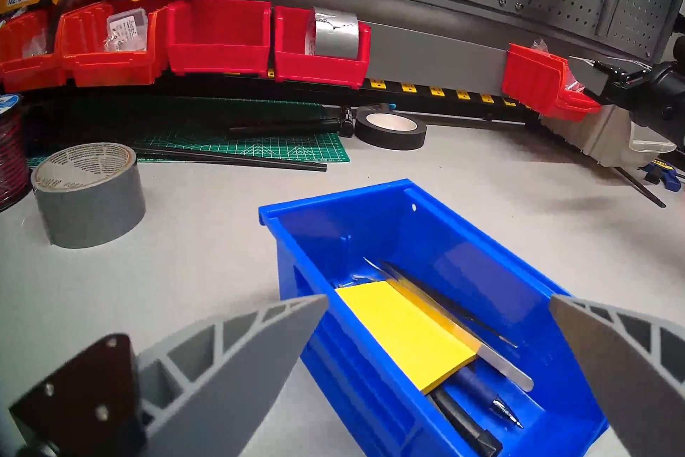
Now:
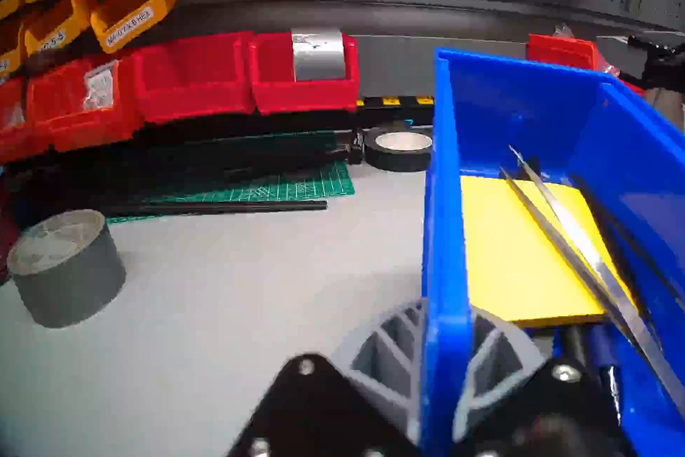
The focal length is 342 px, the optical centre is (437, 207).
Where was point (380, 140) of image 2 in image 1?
[369, 118]
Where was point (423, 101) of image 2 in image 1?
[408, 89]
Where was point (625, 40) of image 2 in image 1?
[591, 63]
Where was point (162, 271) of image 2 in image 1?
[182, 207]
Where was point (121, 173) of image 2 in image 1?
[120, 118]
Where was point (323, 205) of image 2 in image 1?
[323, 168]
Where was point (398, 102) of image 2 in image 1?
[384, 86]
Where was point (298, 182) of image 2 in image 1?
[298, 146]
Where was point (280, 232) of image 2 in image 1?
[288, 186]
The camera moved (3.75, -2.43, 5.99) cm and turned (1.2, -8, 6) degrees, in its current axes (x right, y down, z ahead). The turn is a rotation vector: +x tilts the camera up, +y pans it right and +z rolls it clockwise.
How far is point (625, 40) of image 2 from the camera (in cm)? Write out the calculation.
Match in image 1: (591, 63)
Lens distortion: too large to triangulate
Depth ≈ 28.8 cm
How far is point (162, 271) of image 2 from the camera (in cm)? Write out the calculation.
Match in image 1: (182, 207)
Lens distortion: too large to triangulate
Depth ≈ 24.7 cm
